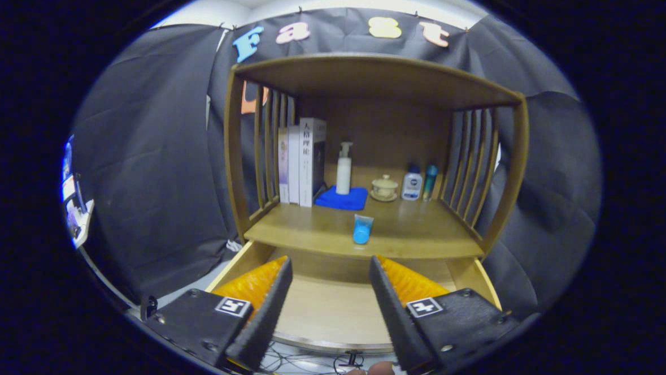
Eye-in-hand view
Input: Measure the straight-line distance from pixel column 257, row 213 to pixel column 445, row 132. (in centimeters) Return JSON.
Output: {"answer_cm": 63.1}
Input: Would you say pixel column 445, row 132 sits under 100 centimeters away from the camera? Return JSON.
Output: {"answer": true}
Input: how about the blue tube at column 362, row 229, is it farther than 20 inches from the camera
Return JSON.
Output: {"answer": false}
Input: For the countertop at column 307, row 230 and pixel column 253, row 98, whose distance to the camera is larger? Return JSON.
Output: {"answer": "pixel column 253, row 98"}
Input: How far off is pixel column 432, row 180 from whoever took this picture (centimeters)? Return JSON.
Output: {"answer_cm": 54.8}
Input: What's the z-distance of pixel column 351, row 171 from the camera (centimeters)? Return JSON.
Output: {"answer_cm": 57.6}
